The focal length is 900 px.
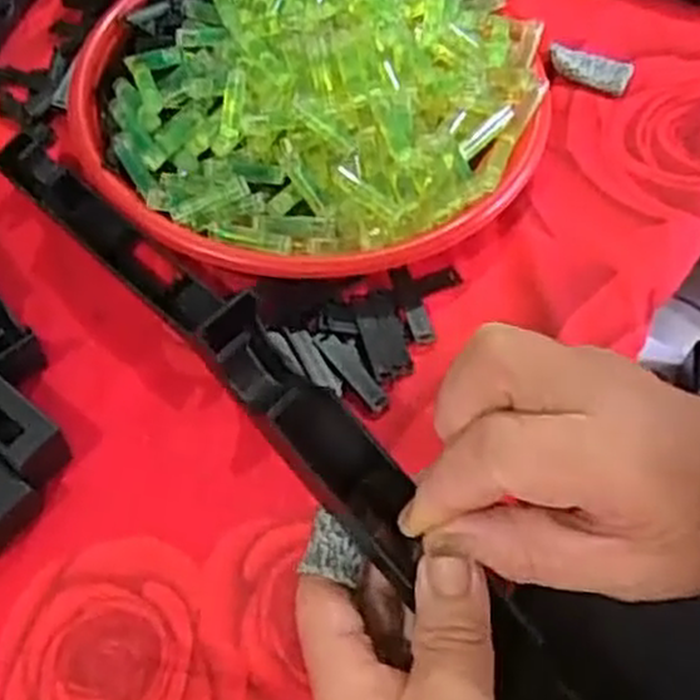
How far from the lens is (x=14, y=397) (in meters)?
0.377

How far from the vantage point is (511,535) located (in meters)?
0.278

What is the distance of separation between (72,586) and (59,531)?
0.97 inches

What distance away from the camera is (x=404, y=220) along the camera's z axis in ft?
1.426

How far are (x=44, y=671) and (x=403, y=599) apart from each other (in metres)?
0.145

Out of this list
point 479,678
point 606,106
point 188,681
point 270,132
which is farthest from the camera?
point 606,106

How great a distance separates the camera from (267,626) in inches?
14.53

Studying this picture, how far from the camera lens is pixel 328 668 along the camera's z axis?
0.292m

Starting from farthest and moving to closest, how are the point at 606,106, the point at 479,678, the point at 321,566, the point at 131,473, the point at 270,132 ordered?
the point at 606,106, the point at 270,132, the point at 131,473, the point at 321,566, the point at 479,678

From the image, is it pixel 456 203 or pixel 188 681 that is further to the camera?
pixel 456 203

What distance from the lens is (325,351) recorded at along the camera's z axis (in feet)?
1.393

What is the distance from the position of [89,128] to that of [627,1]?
349mm

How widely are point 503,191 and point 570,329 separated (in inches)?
2.98

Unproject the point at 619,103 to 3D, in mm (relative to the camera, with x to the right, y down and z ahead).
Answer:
(155, -142, 523)

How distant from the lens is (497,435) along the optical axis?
26.1 centimetres

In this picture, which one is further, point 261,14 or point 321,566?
point 261,14

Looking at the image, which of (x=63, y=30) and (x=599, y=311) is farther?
(x=63, y=30)

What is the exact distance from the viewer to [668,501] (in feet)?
0.849

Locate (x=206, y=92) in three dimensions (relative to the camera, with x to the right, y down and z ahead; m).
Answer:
(-0.073, -0.132, 0.447)

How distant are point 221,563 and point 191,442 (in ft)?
0.187

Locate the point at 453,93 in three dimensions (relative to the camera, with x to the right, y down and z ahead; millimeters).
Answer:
(53, -133, 461)

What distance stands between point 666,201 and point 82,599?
35.2 cm

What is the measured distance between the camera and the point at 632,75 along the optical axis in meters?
0.534
